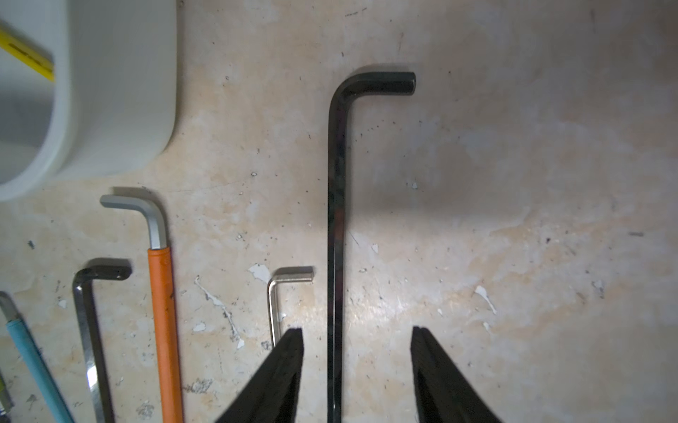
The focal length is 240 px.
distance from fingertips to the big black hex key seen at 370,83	12 cm.
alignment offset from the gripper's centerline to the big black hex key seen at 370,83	1 cm to the right and 9 cm up.
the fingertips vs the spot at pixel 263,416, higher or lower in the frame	Higher.
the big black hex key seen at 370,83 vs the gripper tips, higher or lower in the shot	Higher.
